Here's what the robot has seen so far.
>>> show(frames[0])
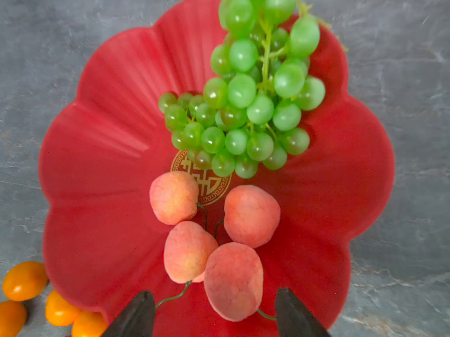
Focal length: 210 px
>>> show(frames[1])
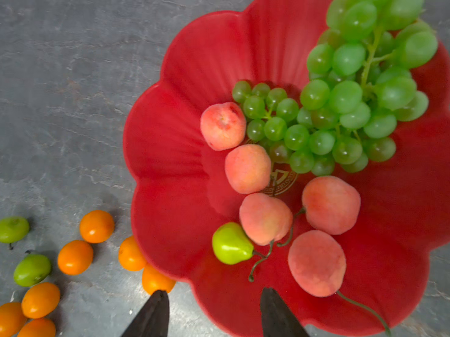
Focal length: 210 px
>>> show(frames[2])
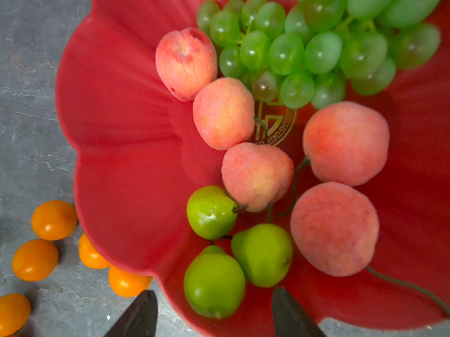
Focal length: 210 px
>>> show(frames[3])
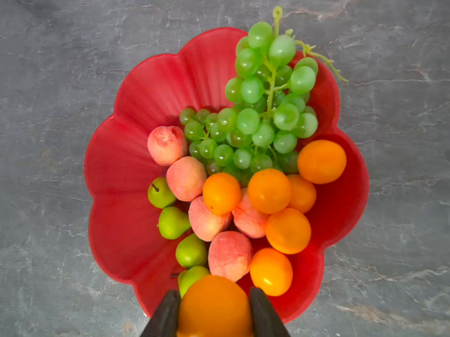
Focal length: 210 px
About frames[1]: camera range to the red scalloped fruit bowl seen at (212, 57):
19.6 cm
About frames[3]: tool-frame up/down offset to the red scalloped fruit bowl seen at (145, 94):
up by 6.7 cm
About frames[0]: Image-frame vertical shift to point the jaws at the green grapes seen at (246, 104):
up
